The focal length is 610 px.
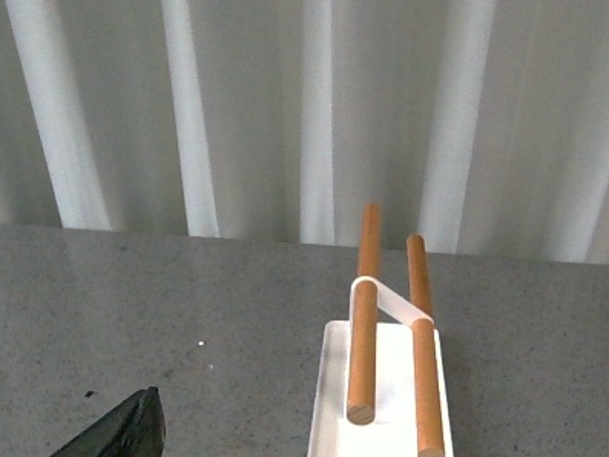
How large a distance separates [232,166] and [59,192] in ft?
0.728

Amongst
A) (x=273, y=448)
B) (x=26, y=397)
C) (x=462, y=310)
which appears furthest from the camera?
(x=462, y=310)

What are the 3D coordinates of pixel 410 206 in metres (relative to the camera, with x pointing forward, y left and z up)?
(0.730, -0.127, 0.026)

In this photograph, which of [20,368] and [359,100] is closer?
[20,368]

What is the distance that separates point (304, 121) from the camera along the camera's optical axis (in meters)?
0.682

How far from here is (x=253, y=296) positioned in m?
0.644

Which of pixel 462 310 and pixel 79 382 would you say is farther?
pixel 462 310

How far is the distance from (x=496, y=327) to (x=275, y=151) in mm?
324

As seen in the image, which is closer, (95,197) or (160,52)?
(160,52)

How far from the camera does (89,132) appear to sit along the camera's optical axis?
711 millimetres

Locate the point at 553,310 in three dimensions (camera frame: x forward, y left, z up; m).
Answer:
(0.625, -0.263, -0.086)

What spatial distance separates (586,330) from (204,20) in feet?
1.604

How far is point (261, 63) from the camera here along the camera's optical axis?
0.674 m

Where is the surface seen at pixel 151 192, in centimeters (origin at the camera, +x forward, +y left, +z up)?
(78.1, 18.9, 4.3)

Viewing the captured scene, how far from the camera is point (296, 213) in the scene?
0.764m

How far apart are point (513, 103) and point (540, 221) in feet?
0.529

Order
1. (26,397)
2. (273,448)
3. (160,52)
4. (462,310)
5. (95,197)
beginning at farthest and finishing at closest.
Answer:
(95,197), (160,52), (462,310), (26,397), (273,448)

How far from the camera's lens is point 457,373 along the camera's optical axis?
53.3 centimetres

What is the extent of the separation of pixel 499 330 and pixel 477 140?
20.3 cm

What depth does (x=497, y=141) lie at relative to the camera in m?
0.655

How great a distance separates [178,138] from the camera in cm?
70.2

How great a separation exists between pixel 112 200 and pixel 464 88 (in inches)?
16.85

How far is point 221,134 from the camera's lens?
68.7 cm
